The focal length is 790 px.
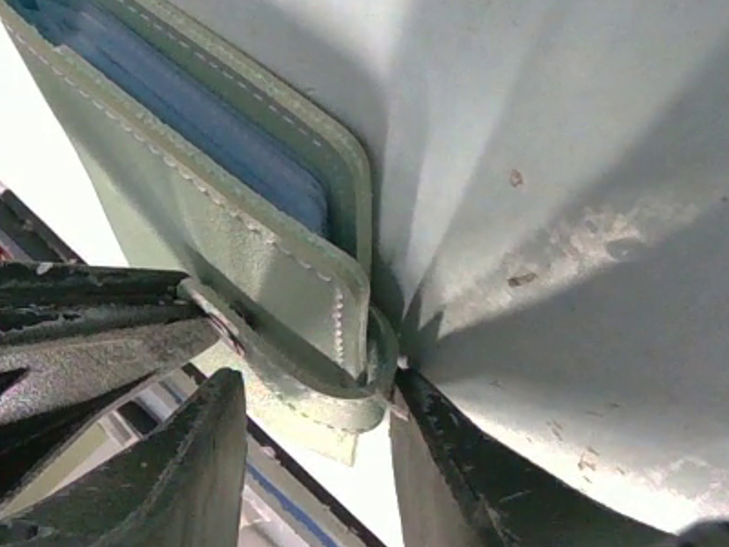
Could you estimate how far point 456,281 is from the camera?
107 mm

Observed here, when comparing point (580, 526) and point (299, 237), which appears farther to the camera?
point (299, 237)

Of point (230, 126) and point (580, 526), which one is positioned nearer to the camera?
point (580, 526)

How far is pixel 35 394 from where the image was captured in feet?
0.438

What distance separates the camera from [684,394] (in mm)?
88

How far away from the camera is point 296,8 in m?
0.088

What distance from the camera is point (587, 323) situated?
9.2cm

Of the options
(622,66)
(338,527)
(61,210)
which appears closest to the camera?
(622,66)

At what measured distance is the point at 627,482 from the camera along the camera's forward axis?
0.113 m

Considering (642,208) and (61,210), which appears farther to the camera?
(61,210)

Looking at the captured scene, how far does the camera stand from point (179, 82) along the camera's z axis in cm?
10.8

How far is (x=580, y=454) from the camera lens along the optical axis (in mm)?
117

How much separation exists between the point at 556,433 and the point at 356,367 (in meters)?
0.031

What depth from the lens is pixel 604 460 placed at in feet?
0.370

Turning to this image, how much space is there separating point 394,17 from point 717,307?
0.135ft

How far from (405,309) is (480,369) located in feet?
0.049

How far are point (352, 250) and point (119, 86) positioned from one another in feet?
0.133

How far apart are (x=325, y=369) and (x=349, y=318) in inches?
0.96

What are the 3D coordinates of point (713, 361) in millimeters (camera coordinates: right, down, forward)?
(35, 9, 80)

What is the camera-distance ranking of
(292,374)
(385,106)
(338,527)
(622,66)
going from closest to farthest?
1. (622,66)
2. (385,106)
3. (292,374)
4. (338,527)

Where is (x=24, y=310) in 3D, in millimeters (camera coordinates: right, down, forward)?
(-56, 6, 125)

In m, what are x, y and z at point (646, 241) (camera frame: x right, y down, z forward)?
(0.026, -0.003, 0.075)

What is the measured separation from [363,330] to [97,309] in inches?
2.10
